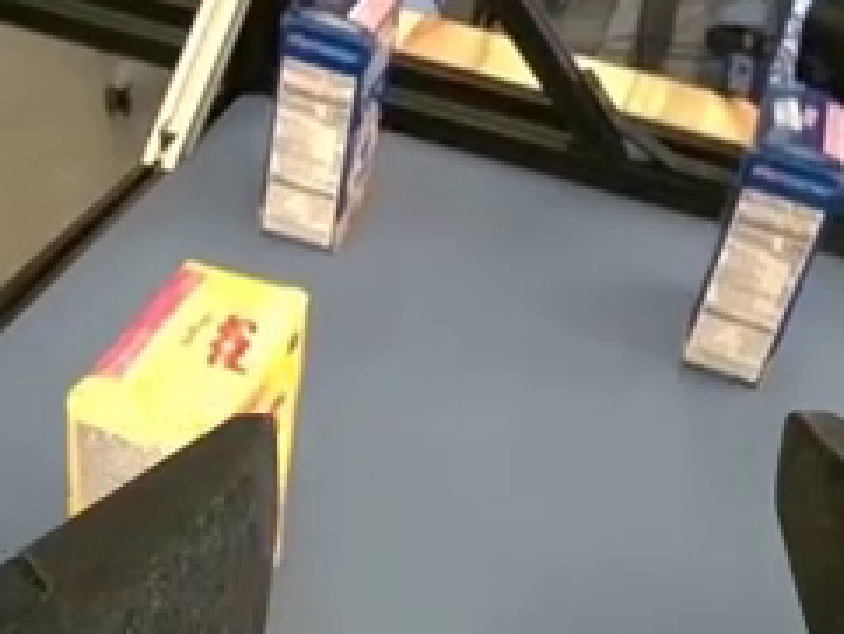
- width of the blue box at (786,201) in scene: 0.04 m
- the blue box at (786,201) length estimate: 0.13 m
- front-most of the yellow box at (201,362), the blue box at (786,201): the yellow box
